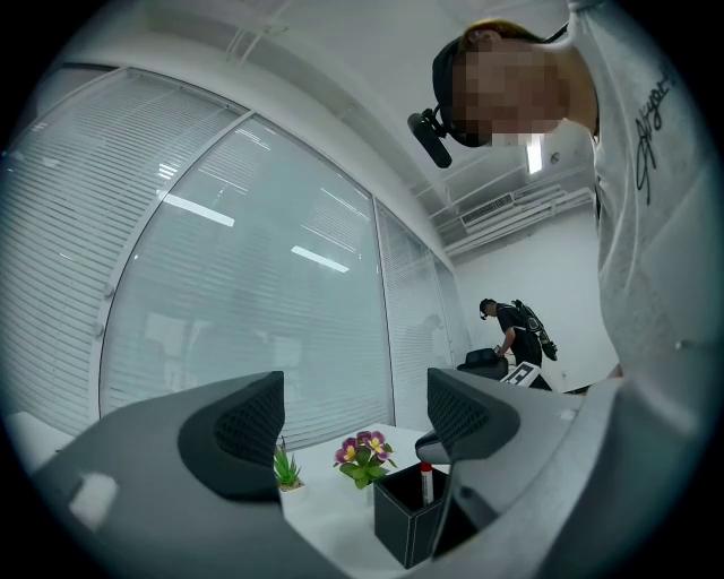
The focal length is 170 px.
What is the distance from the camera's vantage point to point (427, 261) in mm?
1889

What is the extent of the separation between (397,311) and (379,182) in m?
1.365

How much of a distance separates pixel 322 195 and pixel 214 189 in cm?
57.2

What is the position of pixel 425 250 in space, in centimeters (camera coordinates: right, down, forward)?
(78.4, -46.9, 200.4)

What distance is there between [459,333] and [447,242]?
1.892 meters

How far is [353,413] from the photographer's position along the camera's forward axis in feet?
1.978

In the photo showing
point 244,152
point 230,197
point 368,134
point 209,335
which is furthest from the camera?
point 368,134

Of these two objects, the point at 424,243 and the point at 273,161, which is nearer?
the point at 273,161

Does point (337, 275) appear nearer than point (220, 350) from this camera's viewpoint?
No

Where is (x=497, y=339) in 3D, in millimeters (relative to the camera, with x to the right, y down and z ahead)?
(2111, 806, 2207)

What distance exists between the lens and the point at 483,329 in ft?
7.839

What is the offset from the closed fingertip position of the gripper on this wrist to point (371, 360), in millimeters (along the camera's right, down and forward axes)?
(37, 287, 662)

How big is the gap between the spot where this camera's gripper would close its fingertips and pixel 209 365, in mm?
491

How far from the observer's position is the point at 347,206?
3.432ft

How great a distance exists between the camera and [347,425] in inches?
22.11

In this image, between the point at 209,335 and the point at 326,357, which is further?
the point at 326,357

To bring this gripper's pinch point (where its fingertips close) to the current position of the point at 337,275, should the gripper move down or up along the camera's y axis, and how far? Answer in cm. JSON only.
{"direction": "up", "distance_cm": 11.5}

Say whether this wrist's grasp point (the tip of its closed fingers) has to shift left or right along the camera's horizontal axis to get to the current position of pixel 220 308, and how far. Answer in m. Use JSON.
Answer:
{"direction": "left", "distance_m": 0.413}

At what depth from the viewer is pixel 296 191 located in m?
0.754

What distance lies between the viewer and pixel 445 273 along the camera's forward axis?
240.6cm

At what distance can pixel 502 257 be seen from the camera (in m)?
2.529

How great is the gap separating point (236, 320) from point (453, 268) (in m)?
3.329

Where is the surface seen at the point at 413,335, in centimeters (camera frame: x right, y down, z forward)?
(35.0, 32.0, 111.7)

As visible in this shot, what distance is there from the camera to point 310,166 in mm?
894

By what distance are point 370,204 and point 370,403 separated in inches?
53.09

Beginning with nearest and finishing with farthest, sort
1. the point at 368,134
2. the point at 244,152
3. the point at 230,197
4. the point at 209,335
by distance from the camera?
the point at 209,335
the point at 230,197
the point at 244,152
the point at 368,134

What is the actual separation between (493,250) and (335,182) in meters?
3.080
